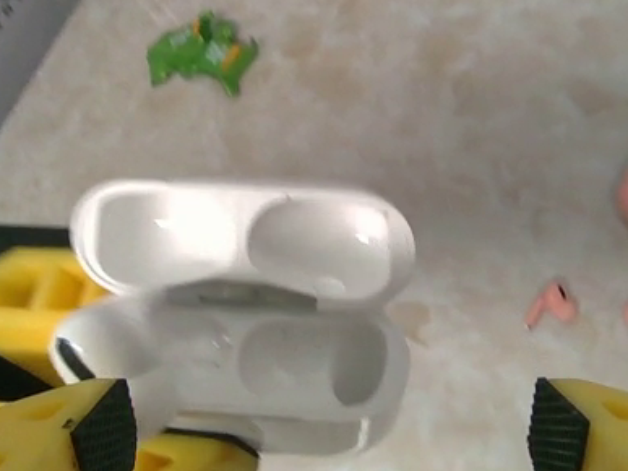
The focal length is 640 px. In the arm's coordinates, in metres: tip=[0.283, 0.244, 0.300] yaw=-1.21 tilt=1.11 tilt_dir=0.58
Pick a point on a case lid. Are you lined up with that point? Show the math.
Case lid: at (335, 247)
Where the gripper would land if lowered straight down: (367, 431)
Gap right in the image ≈ -0.001 m
Gap up in the image ≈ 0.028 m
Image right, in the arm's axes = (cos(yaw), sin(yaw)) = (cos(-1.21), sin(-1.21)) = (0.353, -0.936)
Image up, in the arm's axes = (-sin(yaw), cos(yaw)) = (0.936, 0.353)
Move = gap right * image right + gap up * image up = -0.001 * (0.353, -0.936) + 0.028 * (0.936, 0.353) = (0.026, 0.011) m
Target = tip + move = (0.283, 0.244) + (0.026, 0.011) = (0.309, 0.255) m
Length of the move = sqrt(0.026^2 + 0.011^2) = 0.028 m
Lined up (within 0.02 m)? 0.028 >= 0.02, so no
